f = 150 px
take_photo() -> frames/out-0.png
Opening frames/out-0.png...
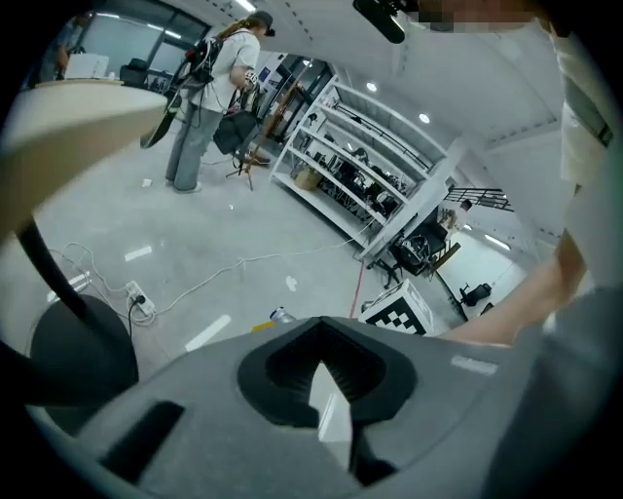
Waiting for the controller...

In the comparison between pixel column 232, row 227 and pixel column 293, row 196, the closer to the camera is pixel column 232, row 227.
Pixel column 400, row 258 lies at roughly 1.72 m from the camera.
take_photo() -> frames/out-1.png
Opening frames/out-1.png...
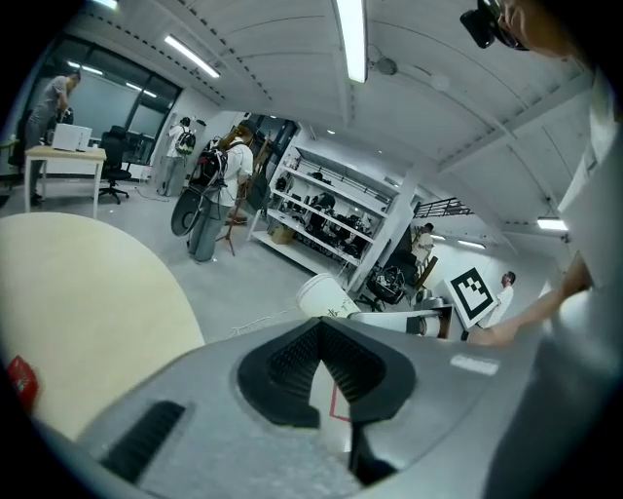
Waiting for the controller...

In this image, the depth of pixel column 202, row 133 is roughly 2.92 m.
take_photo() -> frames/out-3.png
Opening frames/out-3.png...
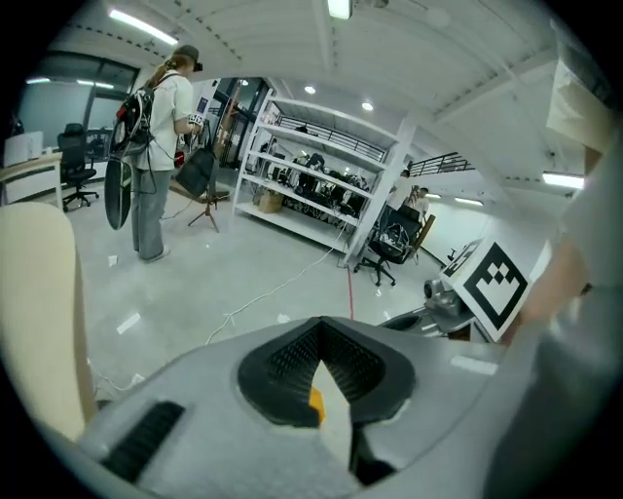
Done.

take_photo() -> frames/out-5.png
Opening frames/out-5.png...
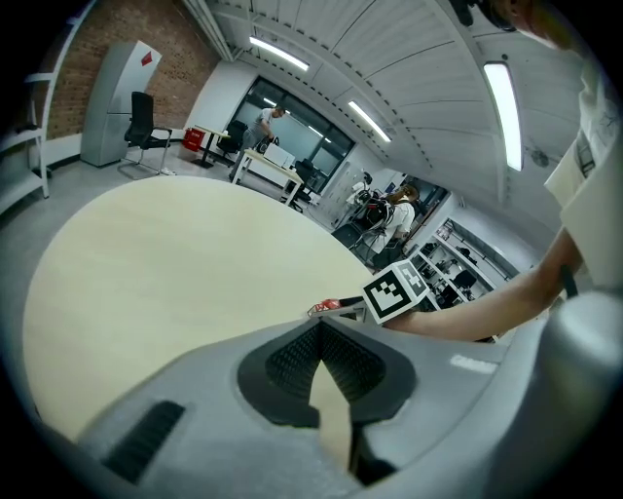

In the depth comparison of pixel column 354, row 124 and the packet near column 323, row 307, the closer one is the packet near column 323, row 307.
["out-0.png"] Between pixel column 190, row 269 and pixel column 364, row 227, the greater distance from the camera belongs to pixel column 364, row 227.
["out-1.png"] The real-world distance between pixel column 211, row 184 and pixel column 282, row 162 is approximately 1.48 m.
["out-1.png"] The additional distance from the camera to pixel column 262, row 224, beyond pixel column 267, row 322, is 2.04 m.
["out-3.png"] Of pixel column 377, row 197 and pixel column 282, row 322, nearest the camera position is pixel column 282, row 322.
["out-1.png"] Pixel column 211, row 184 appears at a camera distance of 1.04 m.
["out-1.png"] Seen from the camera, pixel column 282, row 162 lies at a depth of 2.20 m.
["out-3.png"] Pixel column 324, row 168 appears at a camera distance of 1.88 m.
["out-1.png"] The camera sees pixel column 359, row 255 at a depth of 2.39 m.
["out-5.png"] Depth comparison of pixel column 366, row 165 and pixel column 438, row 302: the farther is pixel column 366, row 165.
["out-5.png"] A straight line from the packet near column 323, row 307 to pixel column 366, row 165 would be 5.53 m long.
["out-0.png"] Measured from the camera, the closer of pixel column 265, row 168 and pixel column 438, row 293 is pixel column 265, row 168.
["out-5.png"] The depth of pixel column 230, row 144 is 2.98 m.
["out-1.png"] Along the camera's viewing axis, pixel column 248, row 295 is 1.34 m out.
